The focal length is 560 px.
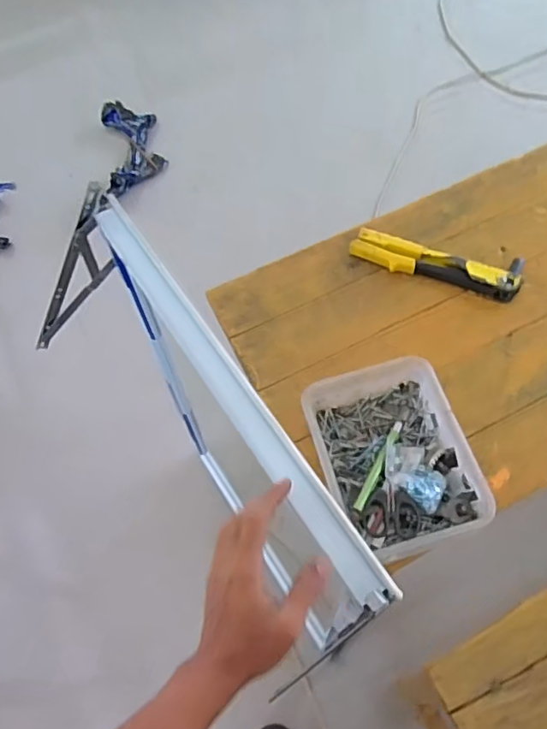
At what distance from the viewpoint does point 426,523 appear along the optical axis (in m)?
0.63

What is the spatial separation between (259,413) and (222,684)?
9.94 inches

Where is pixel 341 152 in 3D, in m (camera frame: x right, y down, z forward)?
(0.256, -0.789, 2.070)

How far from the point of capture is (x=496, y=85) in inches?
83.38

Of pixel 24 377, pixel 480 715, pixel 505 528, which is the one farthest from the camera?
pixel 24 377

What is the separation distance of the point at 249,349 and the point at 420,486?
313 mm

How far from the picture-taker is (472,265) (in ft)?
2.61

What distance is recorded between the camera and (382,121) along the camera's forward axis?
6.884ft

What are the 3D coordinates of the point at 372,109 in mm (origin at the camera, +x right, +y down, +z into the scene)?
(381, -975, 2126)

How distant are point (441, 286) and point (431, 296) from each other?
0.02 meters

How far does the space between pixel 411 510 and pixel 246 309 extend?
380 mm

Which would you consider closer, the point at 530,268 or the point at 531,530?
the point at 530,268

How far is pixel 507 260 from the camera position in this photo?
835mm

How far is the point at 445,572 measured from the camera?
1.38 m

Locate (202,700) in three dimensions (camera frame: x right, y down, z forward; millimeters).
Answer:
(-53, 249, 412)

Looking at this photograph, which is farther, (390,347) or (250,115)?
(250,115)

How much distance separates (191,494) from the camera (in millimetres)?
2523

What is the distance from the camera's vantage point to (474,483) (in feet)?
2.05

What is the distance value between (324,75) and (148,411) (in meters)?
1.56

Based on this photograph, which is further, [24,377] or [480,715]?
[24,377]

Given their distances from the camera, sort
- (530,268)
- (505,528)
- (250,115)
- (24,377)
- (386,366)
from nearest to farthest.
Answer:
(386,366), (530,268), (505,528), (24,377), (250,115)

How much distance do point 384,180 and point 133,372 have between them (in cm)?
121.1

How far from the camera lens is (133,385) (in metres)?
2.26
